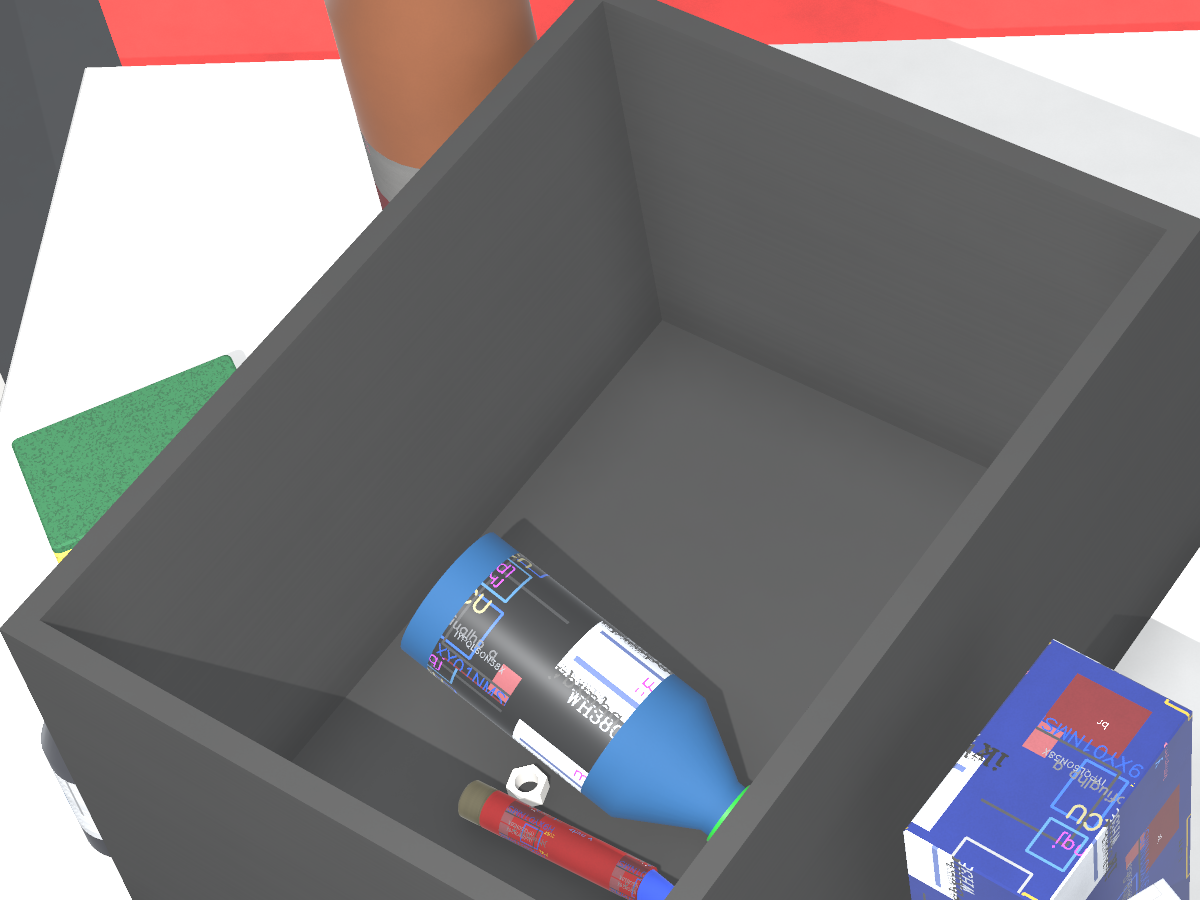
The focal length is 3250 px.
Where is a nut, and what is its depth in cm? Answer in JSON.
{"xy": [524, 777], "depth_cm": 142.7}
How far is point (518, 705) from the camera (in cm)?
137.6
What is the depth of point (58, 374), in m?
1.618
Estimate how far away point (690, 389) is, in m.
1.554
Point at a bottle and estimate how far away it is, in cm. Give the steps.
Position in the image: (573, 690)
Endpoints: (537, 756), (629, 639)
Span in pixels = √((629 − 537)² + (756 − 639)²) = 149 px
True span ≈ 6.4 cm
Depth = focal length × true span ÷ span in pixels = 3250 × 6.4 ÷ 149 = 139.6 cm
